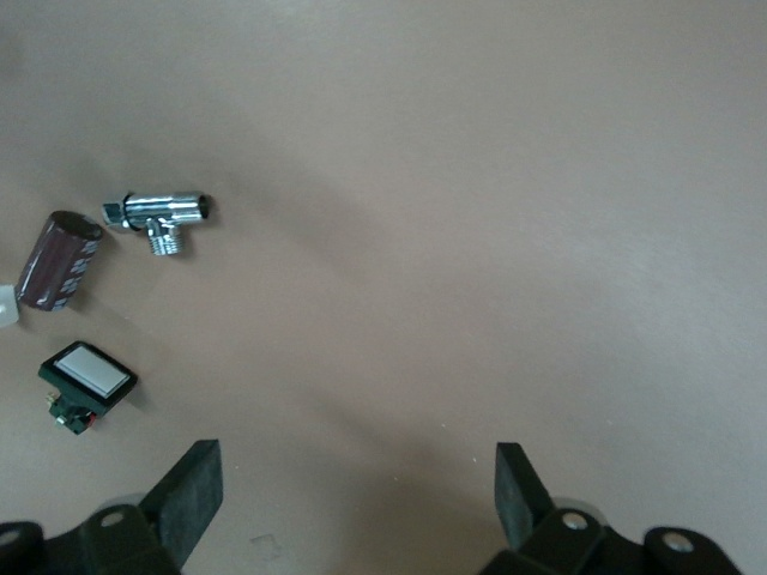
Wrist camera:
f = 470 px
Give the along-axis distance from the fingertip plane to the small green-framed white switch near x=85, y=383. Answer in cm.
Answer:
13.8
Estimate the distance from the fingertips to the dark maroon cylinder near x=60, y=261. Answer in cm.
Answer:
24.0
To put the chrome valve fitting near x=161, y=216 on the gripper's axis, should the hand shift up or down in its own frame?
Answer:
up
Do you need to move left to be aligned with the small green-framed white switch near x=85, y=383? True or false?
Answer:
True
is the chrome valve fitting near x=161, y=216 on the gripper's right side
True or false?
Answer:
False
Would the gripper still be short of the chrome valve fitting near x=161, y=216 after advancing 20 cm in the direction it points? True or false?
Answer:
False
